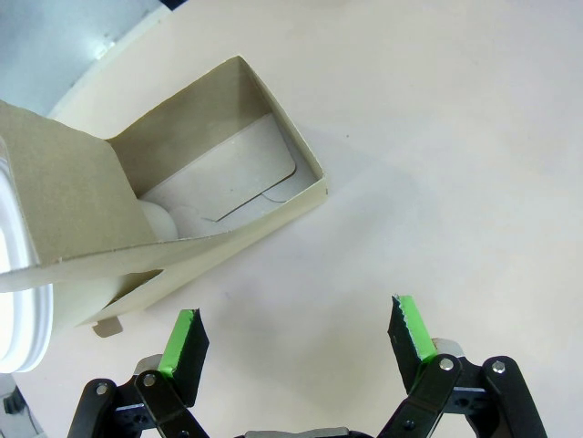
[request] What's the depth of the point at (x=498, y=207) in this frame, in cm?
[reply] 22.1 cm.
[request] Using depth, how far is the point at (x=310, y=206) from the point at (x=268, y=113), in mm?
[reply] 83 mm.
